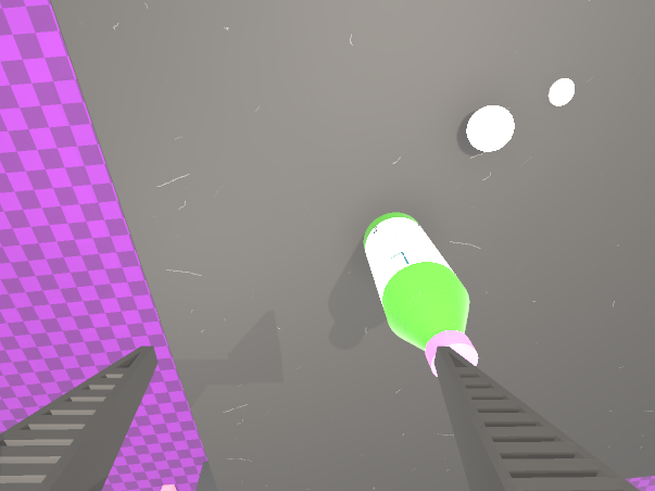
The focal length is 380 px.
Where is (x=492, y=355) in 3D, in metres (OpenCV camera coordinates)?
(0.213, 0.144, 0.479)

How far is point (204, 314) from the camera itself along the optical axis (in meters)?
0.430

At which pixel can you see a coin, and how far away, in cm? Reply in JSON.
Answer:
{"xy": [562, 91], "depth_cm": 34.6}

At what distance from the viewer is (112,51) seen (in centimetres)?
31.8

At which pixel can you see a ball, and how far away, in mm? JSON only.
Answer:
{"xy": [490, 128], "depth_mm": 322}

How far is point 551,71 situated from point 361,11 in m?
0.181

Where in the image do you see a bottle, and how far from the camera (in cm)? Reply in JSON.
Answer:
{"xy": [417, 287], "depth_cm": 26.7}

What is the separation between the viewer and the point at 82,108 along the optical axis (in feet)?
3.629

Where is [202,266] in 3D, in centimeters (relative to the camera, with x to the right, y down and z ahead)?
(-13.4, 2.4, 40.5)

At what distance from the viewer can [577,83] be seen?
34.5 cm

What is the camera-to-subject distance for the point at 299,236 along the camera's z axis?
1.299ft

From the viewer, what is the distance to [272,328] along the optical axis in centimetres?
44.3

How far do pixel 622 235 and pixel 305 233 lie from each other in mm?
354

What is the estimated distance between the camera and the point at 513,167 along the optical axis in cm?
37.6

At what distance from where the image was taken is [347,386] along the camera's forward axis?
19.20 inches

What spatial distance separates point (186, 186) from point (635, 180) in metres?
0.461
